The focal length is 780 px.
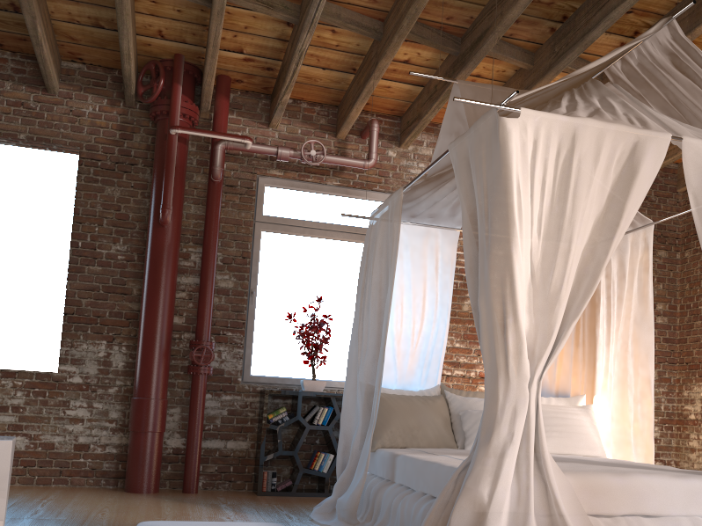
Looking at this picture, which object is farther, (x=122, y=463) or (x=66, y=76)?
(x=66, y=76)

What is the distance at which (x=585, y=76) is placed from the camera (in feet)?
13.1

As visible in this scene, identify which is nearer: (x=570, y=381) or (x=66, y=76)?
(x=570, y=381)

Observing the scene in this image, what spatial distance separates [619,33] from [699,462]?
3944 millimetres

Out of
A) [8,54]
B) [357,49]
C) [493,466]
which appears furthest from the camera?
[8,54]

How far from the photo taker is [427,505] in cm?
371

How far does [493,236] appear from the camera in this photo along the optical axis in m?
3.42

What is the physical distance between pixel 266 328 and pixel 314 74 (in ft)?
6.97

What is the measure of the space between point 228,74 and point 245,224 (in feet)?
4.00

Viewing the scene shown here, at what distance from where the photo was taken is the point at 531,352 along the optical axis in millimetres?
3364

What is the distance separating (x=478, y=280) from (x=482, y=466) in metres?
0.84

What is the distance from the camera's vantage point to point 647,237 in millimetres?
5309

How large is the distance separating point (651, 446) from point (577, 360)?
977 mm

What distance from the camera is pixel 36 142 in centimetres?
644

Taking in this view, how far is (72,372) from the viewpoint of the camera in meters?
6.17

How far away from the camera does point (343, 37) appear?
232 inches

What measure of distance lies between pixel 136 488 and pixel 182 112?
294 centimetres

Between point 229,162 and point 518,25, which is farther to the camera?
point 229,162

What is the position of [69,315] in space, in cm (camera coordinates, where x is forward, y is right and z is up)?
(624, -221, -42)

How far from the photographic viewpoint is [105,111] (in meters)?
6.58

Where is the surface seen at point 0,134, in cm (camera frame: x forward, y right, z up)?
(636, -273, 99)

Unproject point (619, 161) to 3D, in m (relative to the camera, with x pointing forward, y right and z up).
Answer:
(3.58, 1.24, 0.47)

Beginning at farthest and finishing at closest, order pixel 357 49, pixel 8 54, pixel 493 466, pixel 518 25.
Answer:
1. pixel 8 54
2. pixel 357 49
3. pixel 518 25
4. pixel 493 466
